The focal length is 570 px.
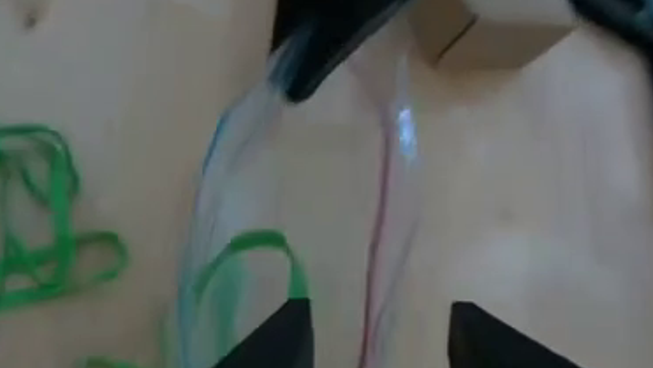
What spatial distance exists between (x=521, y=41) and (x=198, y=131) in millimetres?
241

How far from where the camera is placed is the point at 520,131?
42.0 cm

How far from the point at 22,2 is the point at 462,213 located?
10.55 inches

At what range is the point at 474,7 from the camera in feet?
1.204

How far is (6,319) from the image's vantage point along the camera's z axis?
0.219m

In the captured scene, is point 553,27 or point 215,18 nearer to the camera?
point 215,18

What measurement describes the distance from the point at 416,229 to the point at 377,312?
6.1 centimetres

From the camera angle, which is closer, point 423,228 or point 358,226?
point 358,226

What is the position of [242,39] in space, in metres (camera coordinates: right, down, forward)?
(-0.049, -0.083, 0.337)

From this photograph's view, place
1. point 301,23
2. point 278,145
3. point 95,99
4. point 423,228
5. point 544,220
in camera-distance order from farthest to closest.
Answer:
point 544,220
point 423,228
point 278,145
point 95,99
point 301,23

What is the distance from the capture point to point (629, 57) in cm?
54.5

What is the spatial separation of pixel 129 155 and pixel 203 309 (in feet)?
0.267

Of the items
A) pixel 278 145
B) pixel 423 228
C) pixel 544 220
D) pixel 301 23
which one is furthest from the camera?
pixel 544 220

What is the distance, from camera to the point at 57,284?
232 mm

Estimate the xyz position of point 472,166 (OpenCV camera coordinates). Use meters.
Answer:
(0.096, -0.011, 0.382)

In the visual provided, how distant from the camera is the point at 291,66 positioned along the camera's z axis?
15.9cm

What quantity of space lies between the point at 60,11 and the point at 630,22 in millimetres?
488

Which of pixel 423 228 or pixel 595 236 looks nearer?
pixel 423 228

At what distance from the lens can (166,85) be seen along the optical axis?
0.300 meters

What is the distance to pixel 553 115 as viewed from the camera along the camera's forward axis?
0.448 metres

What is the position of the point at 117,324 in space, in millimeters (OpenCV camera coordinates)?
(-89, 60, 237)

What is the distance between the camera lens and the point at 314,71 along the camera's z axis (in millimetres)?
156

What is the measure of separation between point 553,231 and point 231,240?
9.10 inches
